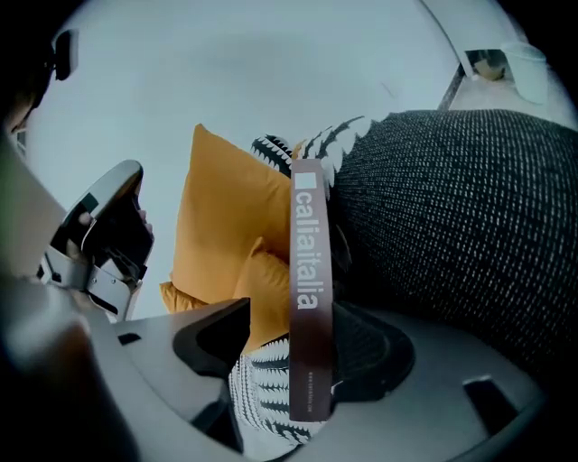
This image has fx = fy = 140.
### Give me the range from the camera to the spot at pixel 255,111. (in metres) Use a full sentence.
The distance from the camera to the spot at pixel 255,111 is 0.326 metres.

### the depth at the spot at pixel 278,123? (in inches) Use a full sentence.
The range from the camera to the spot at pixel 278,123 is 13.7 inches.

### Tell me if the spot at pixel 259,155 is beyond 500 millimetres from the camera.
no

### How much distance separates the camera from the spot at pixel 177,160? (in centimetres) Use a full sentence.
In camera coordinates, the spot at pixel 177,160 has a depth of 33.6 centimetres.

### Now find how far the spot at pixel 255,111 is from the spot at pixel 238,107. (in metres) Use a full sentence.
The spot at pixel 255,111 lies at a distance from the spot at pixel 238,107 of about 0.052 metres.

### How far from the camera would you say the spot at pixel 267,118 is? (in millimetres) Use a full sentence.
The spot at pixel 267,118 is at a depth of 339 millimetres.

